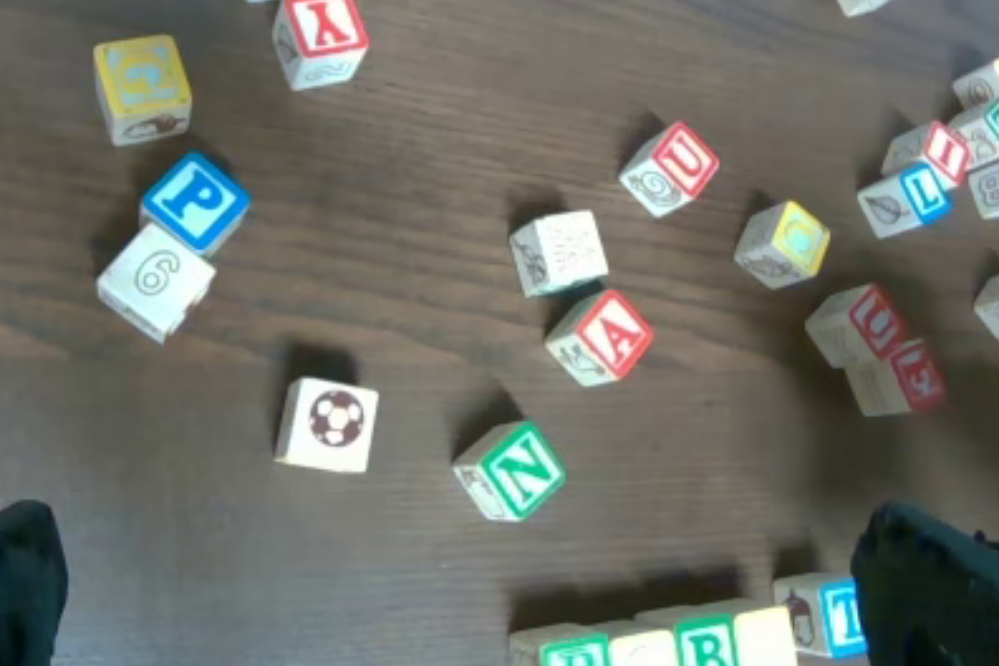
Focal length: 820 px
- Quick one: is the pale block seen at x=780, y=251 under 3 cm wide?
a) No
b) Yes
- a
- The pale block seen at x=780, y=251 vs the yellow block seen at x=140, y=74, which is nearer the lens?
a) the yellow block
b) the pale block
- a
- Could you tell me the width of the yellow block seen at x=140, y=74?
a) 8.2 cm
b) 2.9 cm
c) 13.7 cm
d) 4.9 cm
- b
